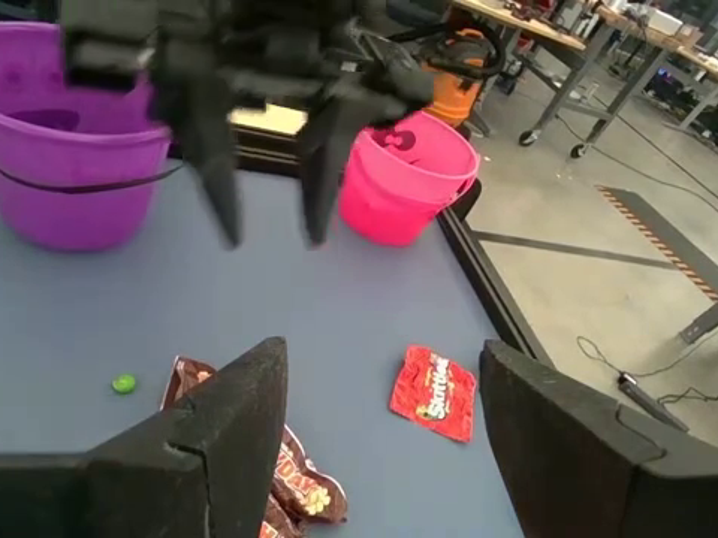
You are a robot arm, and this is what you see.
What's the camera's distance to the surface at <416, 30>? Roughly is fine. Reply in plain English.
Estimated at 310 cm.
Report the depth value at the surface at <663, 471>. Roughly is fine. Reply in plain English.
Somewhere near 6 cm.
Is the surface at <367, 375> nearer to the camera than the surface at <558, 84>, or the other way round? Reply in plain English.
The surface at <367, 375> sits closer.
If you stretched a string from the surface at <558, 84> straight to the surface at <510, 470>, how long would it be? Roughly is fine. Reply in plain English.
Somewhere around 413 cm.
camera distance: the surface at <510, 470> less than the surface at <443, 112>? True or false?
True.
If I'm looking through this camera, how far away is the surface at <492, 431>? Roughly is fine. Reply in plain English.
Depth: 10 cm.
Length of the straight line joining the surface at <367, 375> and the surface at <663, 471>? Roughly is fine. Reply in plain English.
It's about 37 cm.
